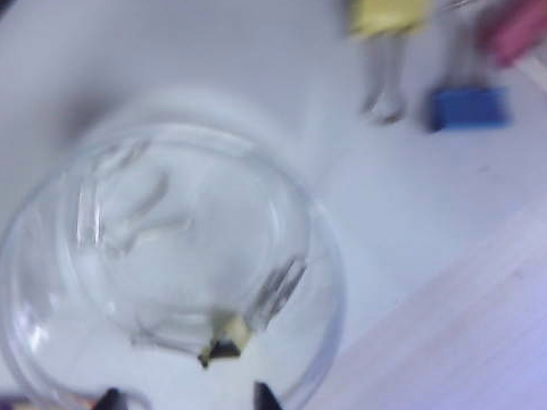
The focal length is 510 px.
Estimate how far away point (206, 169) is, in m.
0.20
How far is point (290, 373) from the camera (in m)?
0.22
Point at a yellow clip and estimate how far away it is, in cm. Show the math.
Location: (382, 11)
Endpoints: (351, 14), (428, 11)
Size in the image = √((428 − 351)² + (14 − 11)²) = 77 px
Real size ≈ 2.9 cm
Distance from the camera = focal length × real size / size in the image = 510 × 2.9 / 77 = 19.2 cm
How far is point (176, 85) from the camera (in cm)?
19.5
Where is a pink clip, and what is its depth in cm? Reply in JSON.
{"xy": [529, 22], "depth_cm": 18.6}
